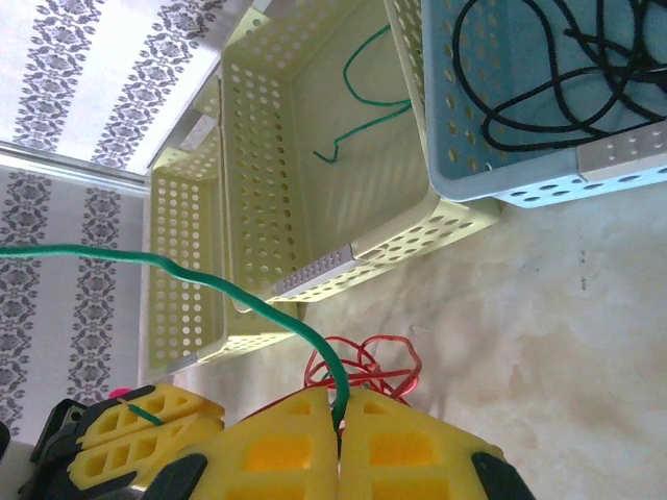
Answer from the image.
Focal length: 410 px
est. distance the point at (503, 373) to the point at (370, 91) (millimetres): 255
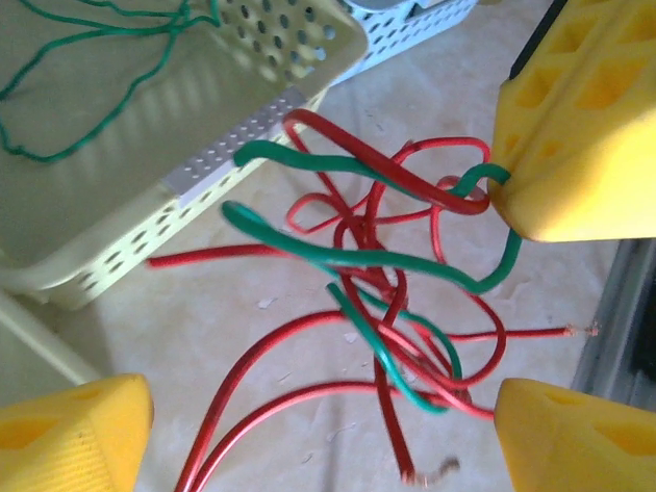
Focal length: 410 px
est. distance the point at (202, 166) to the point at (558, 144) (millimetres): 127
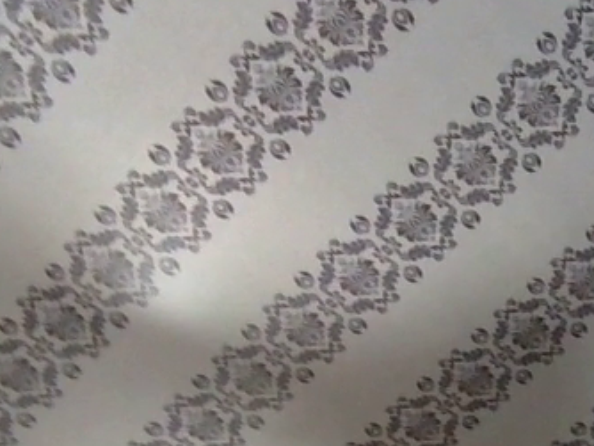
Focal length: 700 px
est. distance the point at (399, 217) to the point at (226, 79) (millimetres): 152
